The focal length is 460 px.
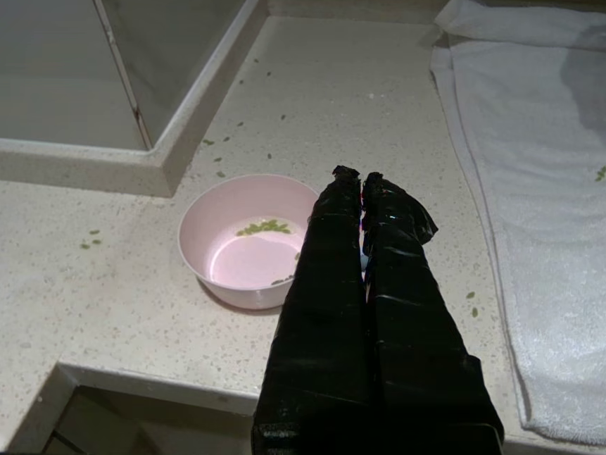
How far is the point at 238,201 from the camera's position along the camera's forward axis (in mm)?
370

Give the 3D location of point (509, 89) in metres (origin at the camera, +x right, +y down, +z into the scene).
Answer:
(0.231, -0.155, 0.515)

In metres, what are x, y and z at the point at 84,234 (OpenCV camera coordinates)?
(-0.173, 0.006, 0.374)

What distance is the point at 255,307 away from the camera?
1.059 feet

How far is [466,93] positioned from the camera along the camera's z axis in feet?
1.684

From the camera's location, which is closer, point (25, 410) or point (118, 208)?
point (25, 410)

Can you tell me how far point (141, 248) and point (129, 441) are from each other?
0.479 ft

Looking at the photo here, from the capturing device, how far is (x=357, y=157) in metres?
0.448

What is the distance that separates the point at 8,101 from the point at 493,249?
15.86 inches

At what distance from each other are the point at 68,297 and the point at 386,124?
33.3 cm

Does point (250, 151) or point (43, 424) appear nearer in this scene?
point (43, 424)

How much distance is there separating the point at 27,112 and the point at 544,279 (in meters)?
0.425

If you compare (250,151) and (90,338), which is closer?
(90,338)

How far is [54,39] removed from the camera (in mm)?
325

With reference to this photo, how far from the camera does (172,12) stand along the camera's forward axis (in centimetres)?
40.6

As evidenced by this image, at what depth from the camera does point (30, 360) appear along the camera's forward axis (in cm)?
30.7

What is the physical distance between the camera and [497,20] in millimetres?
581

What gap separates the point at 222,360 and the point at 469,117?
355mm

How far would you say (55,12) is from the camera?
31.1 cm

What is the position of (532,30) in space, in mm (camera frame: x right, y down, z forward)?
(286, -245, 571)

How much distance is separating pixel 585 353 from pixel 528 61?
37.6 cm
